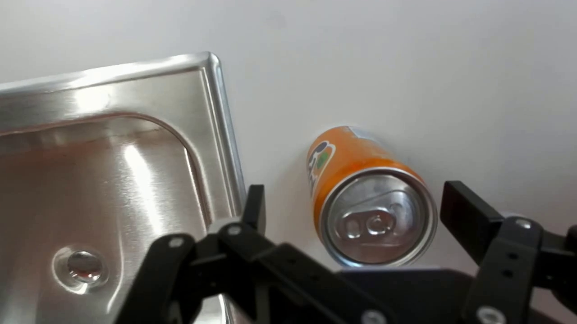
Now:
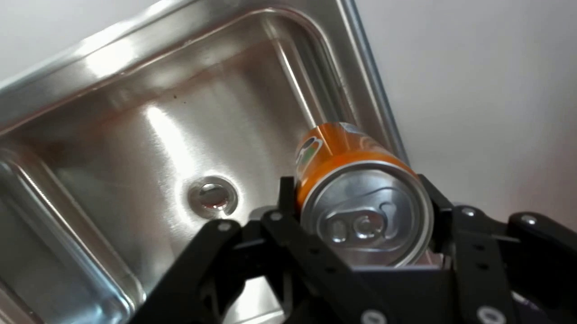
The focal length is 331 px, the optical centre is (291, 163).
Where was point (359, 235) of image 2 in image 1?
moved
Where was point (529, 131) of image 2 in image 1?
hidden
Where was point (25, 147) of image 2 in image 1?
out of view
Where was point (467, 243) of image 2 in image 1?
on the gripper
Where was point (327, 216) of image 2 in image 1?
moved
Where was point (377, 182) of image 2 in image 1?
moved
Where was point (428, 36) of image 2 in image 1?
[304, 171]
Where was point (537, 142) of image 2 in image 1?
hidden
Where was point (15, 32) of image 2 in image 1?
out of view
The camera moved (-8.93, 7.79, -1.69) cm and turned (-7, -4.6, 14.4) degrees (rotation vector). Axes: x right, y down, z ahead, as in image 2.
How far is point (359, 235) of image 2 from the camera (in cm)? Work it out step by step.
Same point in image 1: it moved, so can't triangulate
Estimated depth: about 14.2 cm
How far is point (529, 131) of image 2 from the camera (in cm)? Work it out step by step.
Same point in image 1: hidden, so can't triangulate
Estimated depth: about 32.0 cm
